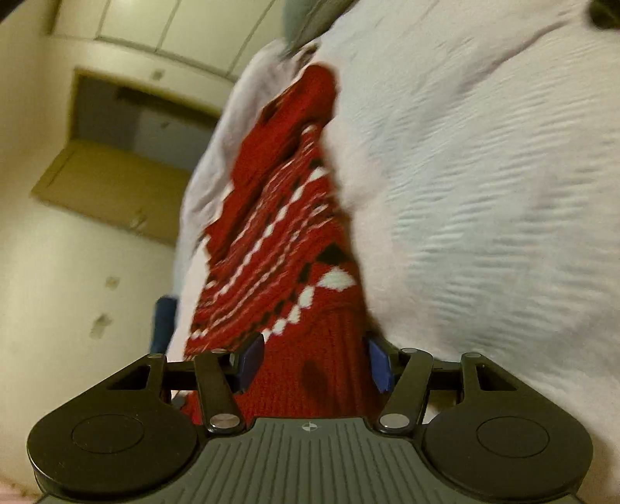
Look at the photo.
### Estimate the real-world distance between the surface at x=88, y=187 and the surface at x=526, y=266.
Around 272.7 centimetres.

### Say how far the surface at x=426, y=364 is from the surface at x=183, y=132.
Around 370.8 centimetres.

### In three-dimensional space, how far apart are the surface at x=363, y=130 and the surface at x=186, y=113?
Around 342.1 centimetres.

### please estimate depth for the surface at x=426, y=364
Around 8.4 centimetres.

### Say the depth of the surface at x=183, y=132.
Around 303.0 centimetres.

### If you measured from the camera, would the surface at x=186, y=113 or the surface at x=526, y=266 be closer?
The surface at x=526, y=266.

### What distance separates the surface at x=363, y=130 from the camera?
Around 22.8 centimetres.

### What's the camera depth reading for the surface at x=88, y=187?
Around 189.9 centimetres.

